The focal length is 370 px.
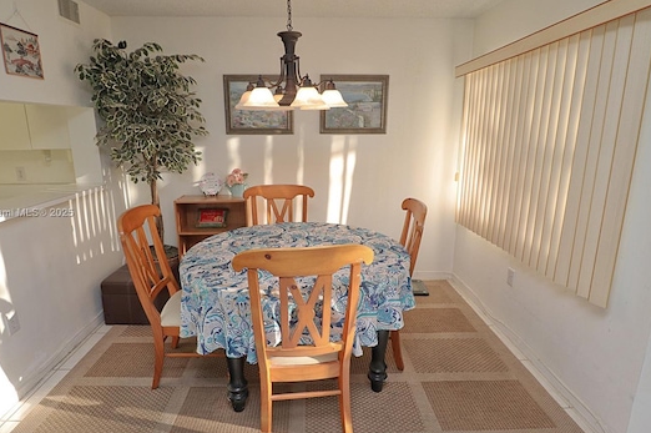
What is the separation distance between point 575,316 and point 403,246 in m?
0.96

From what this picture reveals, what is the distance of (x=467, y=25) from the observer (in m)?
3.21

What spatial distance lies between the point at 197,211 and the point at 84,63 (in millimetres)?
1401

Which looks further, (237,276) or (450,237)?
(450,237)

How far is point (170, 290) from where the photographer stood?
2330 millimetres

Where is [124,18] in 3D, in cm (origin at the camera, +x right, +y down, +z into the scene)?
(-168, -165, 302)

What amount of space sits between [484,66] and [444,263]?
1826 millimetres

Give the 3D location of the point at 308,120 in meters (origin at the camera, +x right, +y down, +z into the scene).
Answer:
(-0.15, -0.86, 3.30)

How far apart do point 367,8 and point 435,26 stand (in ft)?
2.34

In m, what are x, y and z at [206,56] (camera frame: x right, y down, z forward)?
(-1.02, -1.37, 3.12)

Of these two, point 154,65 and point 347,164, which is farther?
point 347,164

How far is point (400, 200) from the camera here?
11.6 feet

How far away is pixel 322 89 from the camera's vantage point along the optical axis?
2.14 meters

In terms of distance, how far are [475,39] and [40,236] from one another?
359 centimetres

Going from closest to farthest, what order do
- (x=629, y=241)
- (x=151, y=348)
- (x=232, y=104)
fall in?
(x=629, y=241)
(x=151, y=348)
(x=232, y=104)

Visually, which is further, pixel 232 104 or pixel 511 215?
pixel 232 104

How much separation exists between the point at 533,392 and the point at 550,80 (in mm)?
1749

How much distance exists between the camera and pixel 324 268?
140 cm

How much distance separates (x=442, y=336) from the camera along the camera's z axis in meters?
2.67

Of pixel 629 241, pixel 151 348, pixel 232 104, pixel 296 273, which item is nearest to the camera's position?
pixel 296 273

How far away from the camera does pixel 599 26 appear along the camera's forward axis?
1.76 m

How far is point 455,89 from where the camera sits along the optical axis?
3328 mm

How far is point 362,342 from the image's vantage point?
1791 mm
